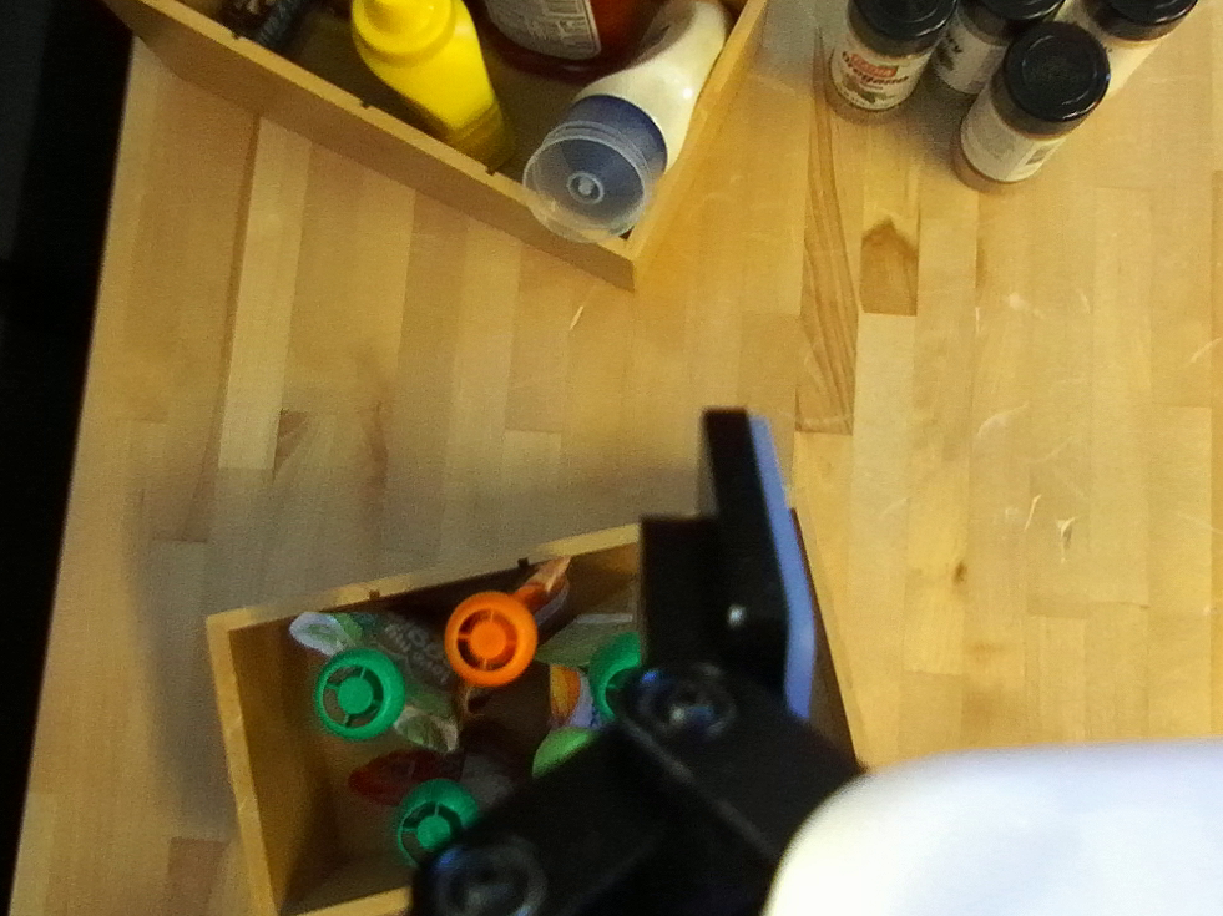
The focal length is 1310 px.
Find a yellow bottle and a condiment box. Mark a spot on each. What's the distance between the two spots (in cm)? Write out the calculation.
Yellow bottle: at (418, 42), depth ≈ 52.3 cm
Condiment box: at (311, 90), depth ≈ 57.2 cm
Difference across the image ≈ 5.4 cm
Depth difference = 57.2 − 52.3 = 4.9 cm
Straight-line distance = √(difference across the image² + depth difference²) = √(5.4² + 4.9²) = 7.3 cm
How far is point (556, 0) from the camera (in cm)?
56.1
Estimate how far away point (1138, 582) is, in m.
0.61
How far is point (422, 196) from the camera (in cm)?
66.2
